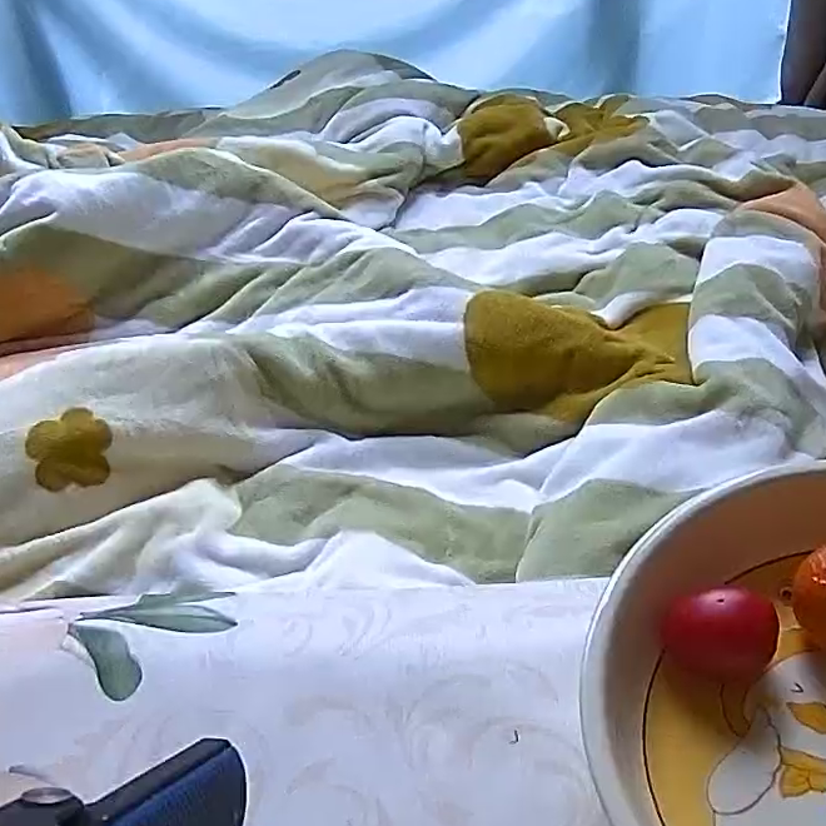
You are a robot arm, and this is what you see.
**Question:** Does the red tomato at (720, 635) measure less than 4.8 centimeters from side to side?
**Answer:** Yes.

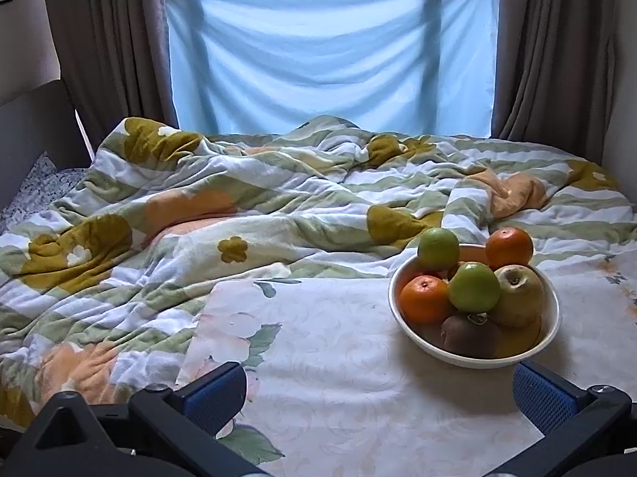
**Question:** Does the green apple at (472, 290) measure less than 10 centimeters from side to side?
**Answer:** Yes.

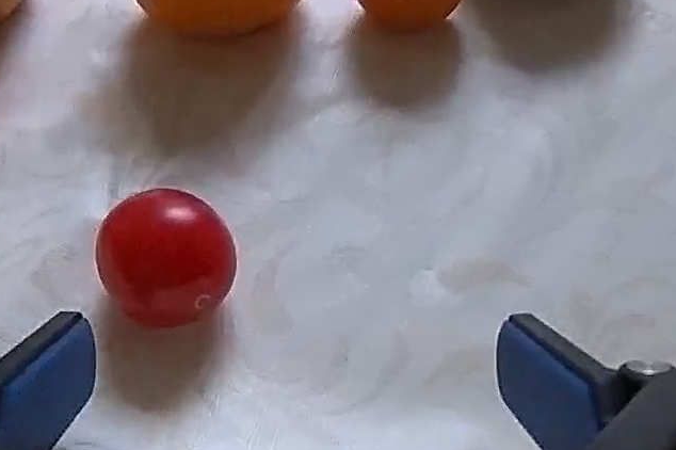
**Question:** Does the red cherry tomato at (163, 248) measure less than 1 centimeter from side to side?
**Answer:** No.

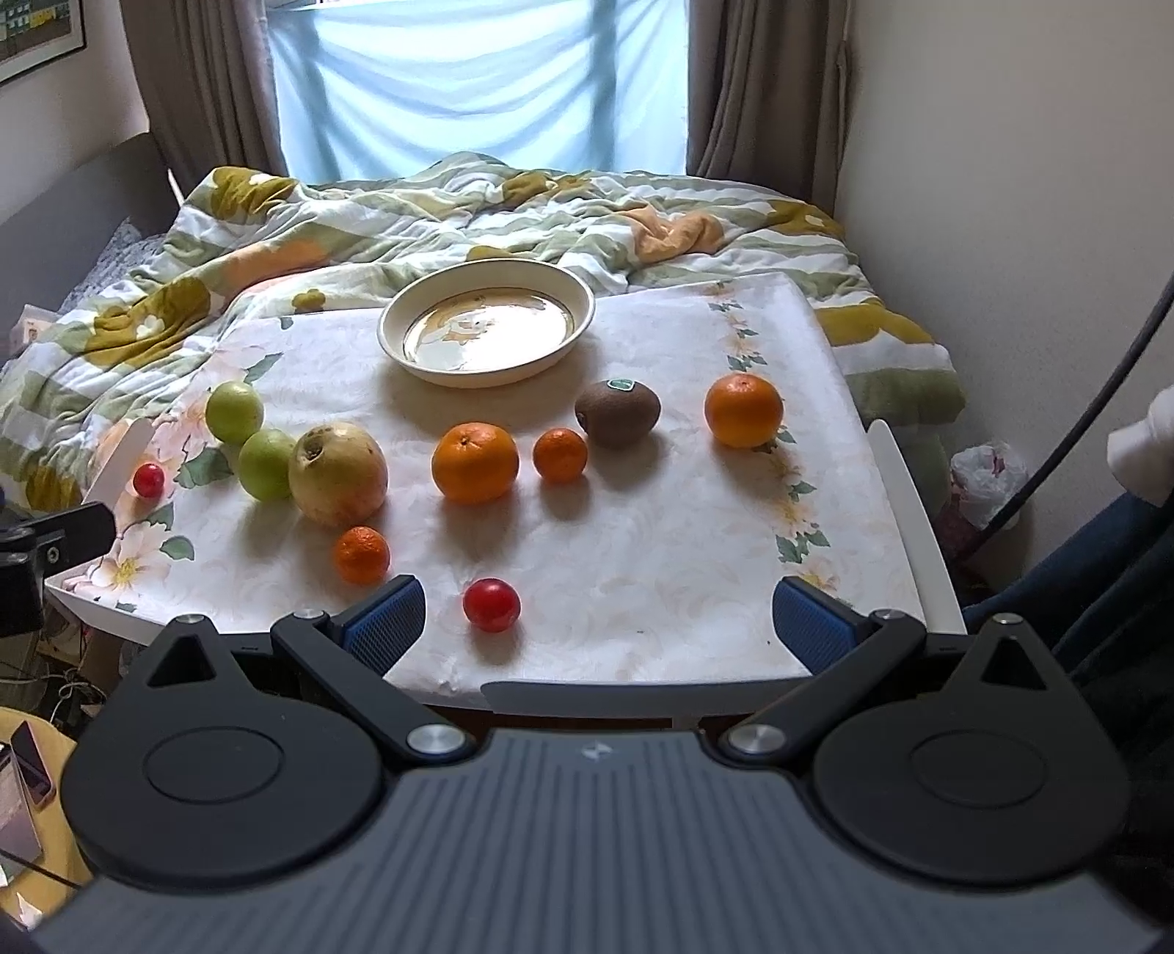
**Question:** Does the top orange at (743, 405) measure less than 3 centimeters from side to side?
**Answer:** No.

